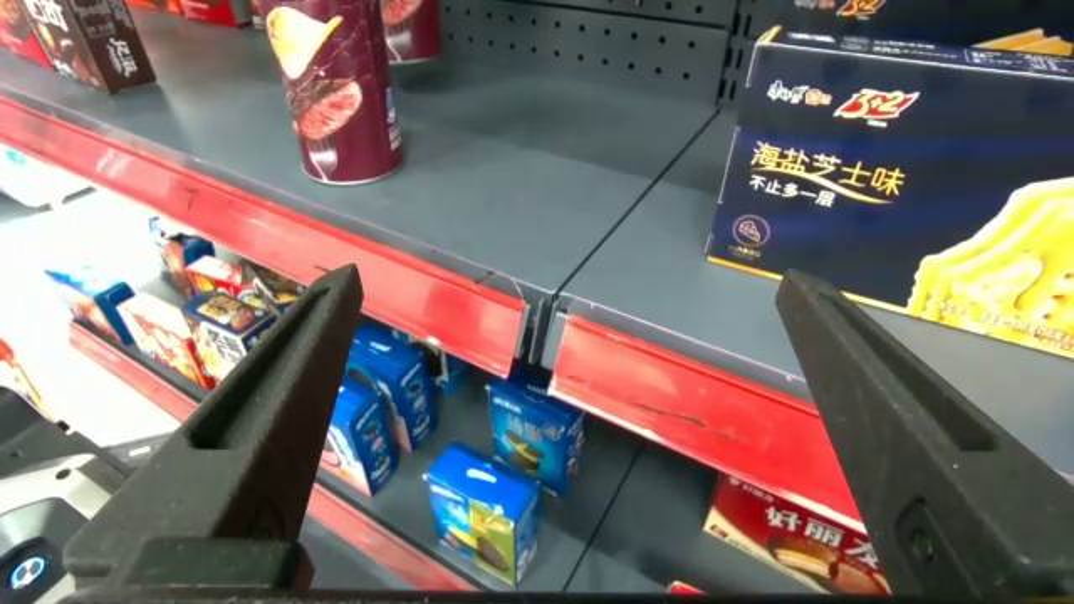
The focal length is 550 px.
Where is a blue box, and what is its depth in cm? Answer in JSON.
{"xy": [482, 495], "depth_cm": 51.0}
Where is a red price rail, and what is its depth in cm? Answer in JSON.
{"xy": [668, 354], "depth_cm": 25.2}
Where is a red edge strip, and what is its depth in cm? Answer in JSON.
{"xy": [348, 522], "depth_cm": 65.2}
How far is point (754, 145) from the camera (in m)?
0.254
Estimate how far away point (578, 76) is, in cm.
52.0
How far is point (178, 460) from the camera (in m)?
0.073
